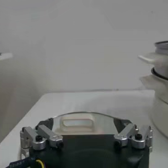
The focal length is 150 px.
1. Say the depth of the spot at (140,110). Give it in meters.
0.516 m
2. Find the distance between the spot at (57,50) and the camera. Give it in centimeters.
68.1 cm
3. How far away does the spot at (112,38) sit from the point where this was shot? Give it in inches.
25.5 in
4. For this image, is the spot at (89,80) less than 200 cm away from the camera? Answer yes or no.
yes
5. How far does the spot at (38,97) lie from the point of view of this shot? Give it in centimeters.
75.7 cm
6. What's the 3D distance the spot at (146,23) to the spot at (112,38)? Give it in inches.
5.7 in
